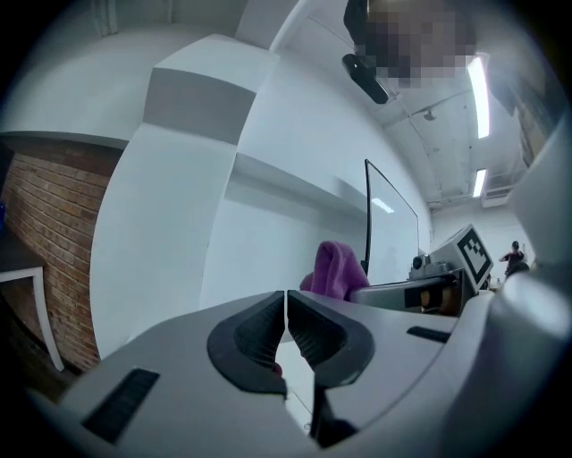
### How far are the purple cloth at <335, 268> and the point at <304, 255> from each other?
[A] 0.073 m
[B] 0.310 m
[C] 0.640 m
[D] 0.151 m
C

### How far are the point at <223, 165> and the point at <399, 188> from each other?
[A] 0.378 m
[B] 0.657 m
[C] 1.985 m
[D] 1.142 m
C

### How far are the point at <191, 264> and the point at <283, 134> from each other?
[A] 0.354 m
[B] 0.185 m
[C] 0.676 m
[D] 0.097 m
C

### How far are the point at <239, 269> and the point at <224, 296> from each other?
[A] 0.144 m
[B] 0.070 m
A

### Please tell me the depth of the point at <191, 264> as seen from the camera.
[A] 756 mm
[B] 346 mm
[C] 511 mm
B

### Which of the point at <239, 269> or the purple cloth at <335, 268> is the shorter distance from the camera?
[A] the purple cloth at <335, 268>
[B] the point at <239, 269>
A

